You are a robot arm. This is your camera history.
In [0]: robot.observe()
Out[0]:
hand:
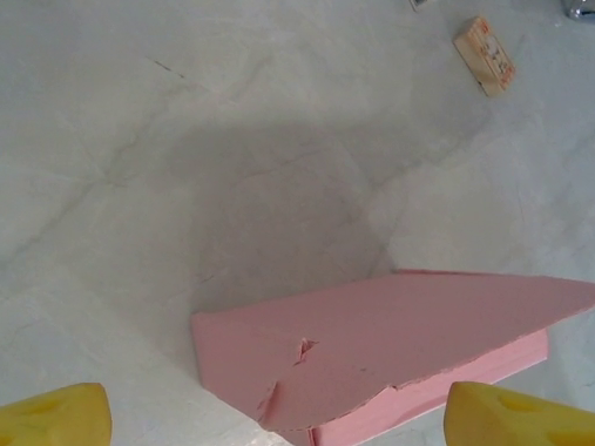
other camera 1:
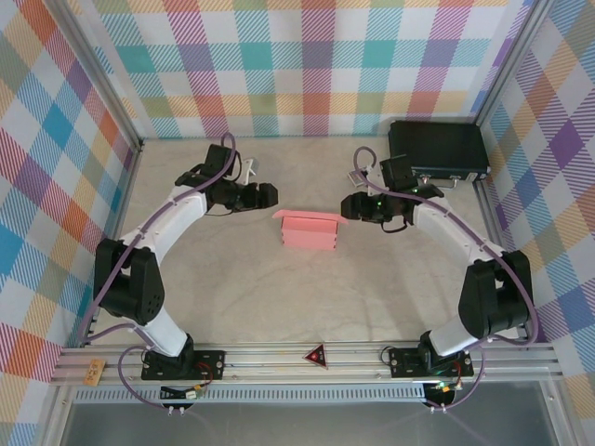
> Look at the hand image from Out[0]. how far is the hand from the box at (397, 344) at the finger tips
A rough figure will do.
From the end effector fingertips to the box at (397, 344) it is 0.07 m.
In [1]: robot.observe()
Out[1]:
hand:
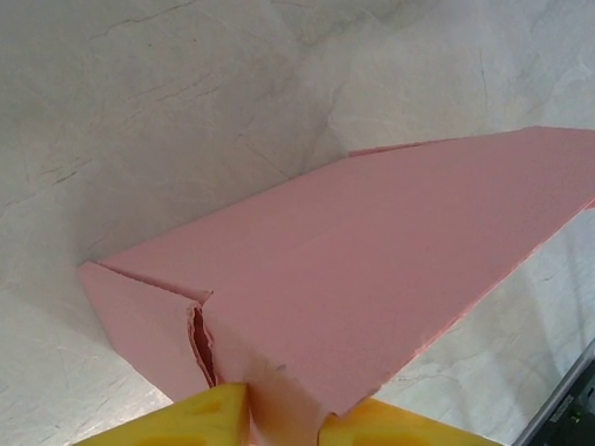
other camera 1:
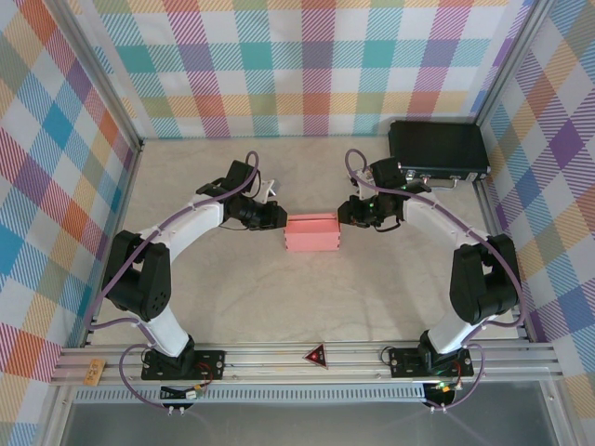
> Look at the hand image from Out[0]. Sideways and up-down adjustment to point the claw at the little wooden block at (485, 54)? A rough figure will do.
For the TCP to aim directly at the little wooden block at (485, 54), the required in-plane correction is 0.17 m right and 0.04 m up.
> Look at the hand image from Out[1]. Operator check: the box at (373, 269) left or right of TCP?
With the gripper as reference, the box at (373, 269) sits to the right.
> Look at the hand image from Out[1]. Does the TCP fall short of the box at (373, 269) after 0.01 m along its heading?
yep
